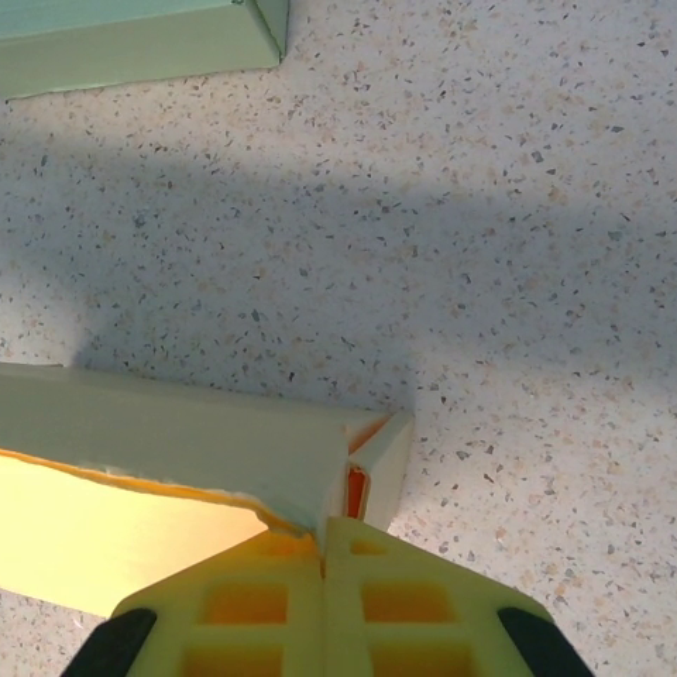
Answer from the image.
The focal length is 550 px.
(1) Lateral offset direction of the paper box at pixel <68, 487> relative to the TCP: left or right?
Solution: left
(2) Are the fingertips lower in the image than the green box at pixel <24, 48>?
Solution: yes
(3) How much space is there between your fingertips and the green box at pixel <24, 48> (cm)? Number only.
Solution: 24.4
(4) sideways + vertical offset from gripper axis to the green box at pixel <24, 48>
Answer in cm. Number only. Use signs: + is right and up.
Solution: (-12.5, 8.2)
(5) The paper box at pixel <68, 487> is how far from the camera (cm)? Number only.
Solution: 10.5
